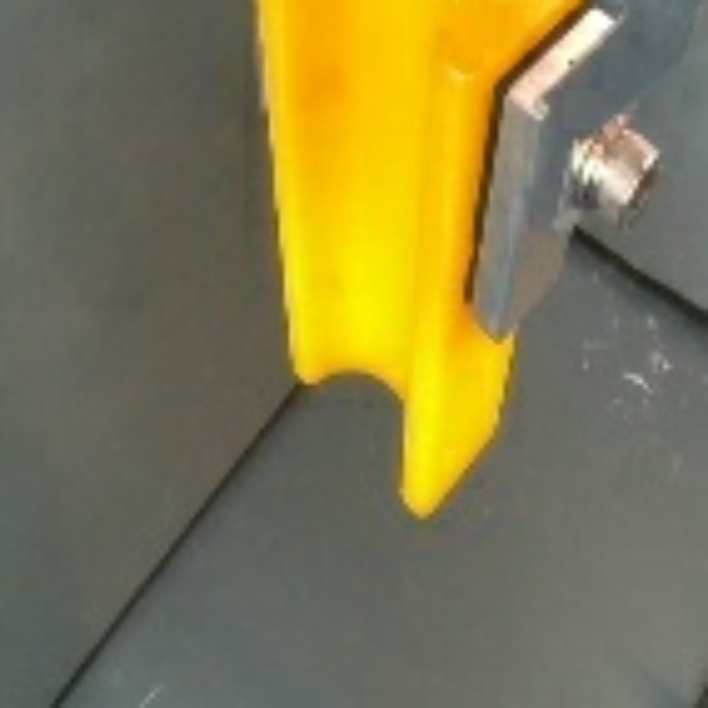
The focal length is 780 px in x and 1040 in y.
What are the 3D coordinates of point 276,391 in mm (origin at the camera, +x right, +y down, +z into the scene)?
(-38, 13, 382)

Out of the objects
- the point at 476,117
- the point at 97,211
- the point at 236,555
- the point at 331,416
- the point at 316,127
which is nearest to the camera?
the point at 476,117

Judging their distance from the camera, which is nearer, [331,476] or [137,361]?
[137,361]

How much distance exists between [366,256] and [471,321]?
0.031 meters

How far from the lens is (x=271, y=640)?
1.119 feet

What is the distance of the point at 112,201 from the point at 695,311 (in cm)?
28.7

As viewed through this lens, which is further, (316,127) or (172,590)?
(172,590)

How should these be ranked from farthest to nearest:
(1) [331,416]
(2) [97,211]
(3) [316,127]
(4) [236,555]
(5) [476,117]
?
(1) [331,416] → (4) [236,555] → (2) [97,211] → (3) [316,127] → (5) [476,117]

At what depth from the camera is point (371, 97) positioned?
14.3 centimetres

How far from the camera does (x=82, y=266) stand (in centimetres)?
32.9

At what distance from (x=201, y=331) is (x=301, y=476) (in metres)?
0.070

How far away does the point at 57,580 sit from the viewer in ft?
1.068

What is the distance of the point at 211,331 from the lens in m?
0.362

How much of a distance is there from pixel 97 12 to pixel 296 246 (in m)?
0.212

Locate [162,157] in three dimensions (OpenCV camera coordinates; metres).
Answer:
(-0.086, -0.066, 0.347)

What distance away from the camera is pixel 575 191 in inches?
4.54

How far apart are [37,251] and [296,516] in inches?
5.66

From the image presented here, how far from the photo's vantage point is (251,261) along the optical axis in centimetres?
37.3

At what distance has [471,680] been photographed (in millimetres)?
330

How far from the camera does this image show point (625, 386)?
38.8 centimetres

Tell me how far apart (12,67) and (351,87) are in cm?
22.4

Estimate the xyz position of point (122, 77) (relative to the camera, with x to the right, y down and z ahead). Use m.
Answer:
(-0.101, -0.091, 0.337)

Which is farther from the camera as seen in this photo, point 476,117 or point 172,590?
point 172,590
